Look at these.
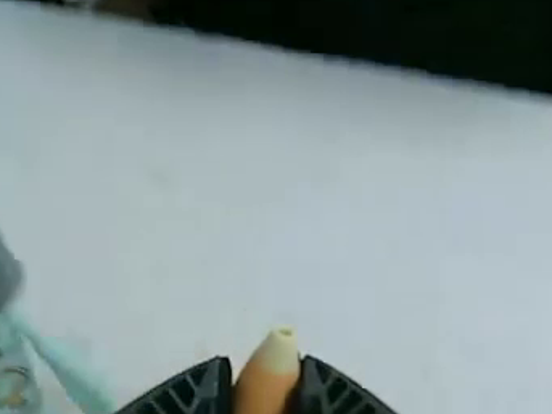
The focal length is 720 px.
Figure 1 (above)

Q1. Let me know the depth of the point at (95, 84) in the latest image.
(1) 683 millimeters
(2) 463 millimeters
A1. (2)

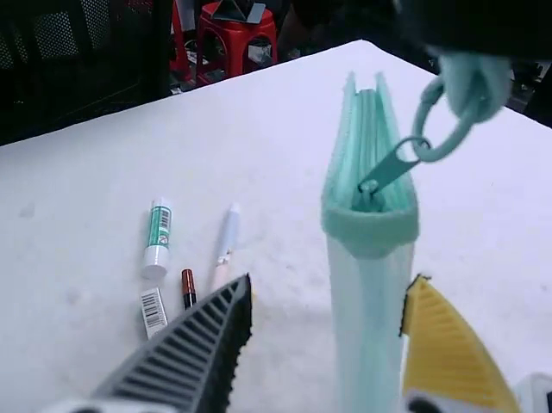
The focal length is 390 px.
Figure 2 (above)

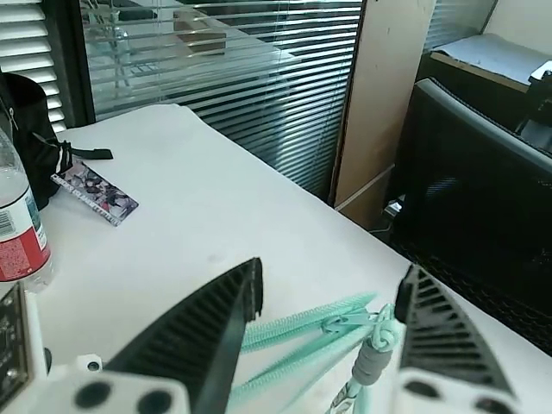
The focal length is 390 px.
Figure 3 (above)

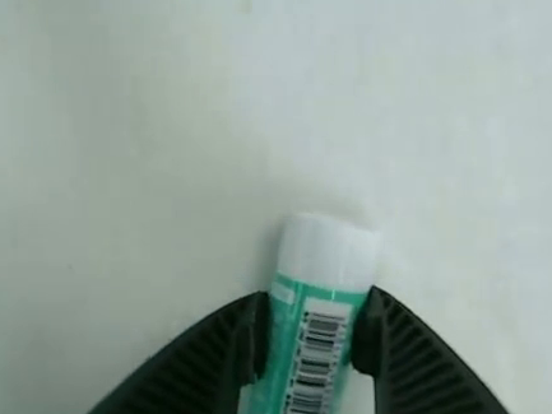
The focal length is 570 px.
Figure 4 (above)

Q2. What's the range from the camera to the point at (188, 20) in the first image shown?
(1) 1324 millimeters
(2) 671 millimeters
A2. (2)

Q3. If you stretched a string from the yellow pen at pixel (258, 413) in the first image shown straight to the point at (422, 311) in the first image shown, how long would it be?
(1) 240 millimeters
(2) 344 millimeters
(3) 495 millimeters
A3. (1)

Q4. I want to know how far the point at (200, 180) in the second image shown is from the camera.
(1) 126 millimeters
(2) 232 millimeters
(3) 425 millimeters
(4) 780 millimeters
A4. (3)

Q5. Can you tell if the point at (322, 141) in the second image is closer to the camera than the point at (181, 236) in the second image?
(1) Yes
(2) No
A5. (2)

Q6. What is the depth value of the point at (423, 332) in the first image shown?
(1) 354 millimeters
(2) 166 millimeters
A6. (1)

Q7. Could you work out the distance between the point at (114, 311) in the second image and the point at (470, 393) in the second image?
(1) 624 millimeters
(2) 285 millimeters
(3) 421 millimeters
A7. (2)

